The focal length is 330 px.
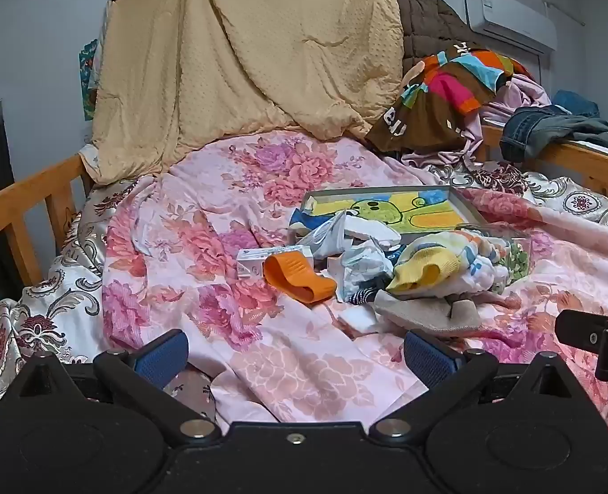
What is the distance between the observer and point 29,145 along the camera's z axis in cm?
112.9

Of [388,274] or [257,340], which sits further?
[388,274]

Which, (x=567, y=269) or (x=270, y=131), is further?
(x=270, y=131)

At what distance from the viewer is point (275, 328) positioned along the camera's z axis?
36.6 cm

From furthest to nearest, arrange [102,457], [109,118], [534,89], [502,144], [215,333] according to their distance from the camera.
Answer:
[109,118] > [534,89] > [502,144] > [215,333] > [102,457]

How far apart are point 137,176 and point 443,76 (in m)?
0.945

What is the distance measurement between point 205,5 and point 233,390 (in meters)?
1.394

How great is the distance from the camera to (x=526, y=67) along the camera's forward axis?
5.614 ft

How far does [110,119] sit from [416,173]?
3.537 ft

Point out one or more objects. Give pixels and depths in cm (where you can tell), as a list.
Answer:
- picture tray (386,207): 73.5 cm
- pink floral quilt (221,221)
- small white box (250,263): 48.3 cm

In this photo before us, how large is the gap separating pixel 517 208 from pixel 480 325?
0.335 m

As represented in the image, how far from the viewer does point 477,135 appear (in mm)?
829

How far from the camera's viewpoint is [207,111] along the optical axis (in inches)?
39.95

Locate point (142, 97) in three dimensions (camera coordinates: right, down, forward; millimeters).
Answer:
(-603, -567, 1063)

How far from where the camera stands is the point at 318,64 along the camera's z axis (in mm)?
1185

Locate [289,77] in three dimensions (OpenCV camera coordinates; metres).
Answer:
(-0.052, -0.631, 1.137)

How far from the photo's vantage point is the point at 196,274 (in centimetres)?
43.8

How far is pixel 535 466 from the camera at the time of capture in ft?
0.130
